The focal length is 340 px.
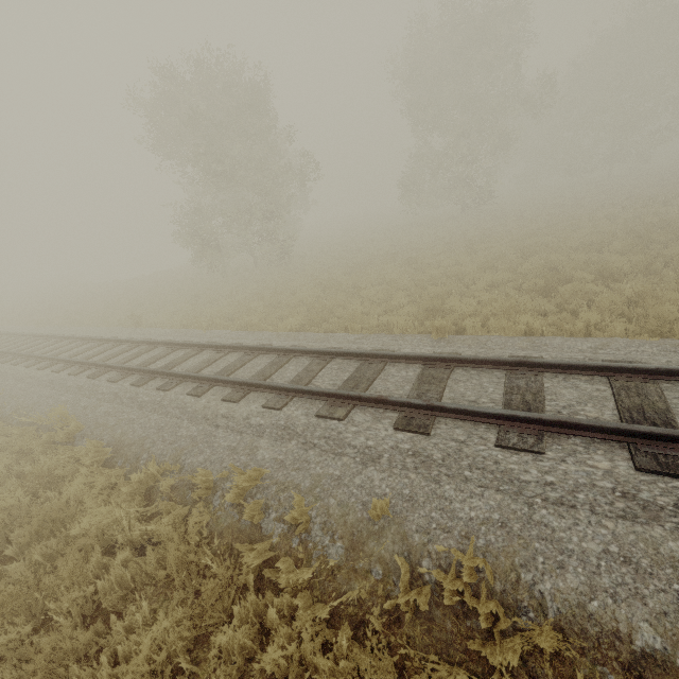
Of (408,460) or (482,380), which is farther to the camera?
(482,380)

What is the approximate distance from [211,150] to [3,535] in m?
19.1

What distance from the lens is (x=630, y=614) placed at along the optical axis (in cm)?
274

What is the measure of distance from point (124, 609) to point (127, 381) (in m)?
6.00

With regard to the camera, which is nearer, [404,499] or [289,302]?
[404,499]

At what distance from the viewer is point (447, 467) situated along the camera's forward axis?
14.1 ft

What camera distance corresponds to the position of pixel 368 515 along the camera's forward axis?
3980 millimetres

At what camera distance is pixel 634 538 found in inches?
126

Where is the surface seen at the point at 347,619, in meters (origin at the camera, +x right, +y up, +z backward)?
(0.08, -2.85, -3.46)

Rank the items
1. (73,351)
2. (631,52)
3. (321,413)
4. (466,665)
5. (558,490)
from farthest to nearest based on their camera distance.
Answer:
(631,52) > (73,351) > (321,413) > (558,490) > (466,665)

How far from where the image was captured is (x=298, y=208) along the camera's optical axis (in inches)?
1369

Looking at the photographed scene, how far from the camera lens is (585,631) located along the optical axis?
280cm

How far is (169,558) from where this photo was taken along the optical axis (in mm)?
3795

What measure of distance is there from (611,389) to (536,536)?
281cm

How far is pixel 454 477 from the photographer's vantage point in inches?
165

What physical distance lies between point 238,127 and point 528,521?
23.1 meters

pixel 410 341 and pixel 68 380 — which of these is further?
pixel 68 380

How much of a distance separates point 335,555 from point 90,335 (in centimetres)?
1466

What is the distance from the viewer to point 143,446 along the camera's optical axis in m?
6.19

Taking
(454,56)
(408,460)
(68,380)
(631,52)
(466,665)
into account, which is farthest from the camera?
(631,52)

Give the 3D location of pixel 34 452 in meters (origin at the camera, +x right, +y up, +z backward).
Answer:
(-6.26, -2.32, -6.97)

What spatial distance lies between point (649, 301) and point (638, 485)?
6365mm

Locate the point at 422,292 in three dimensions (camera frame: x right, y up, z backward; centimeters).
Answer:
(275, 156, -1120)
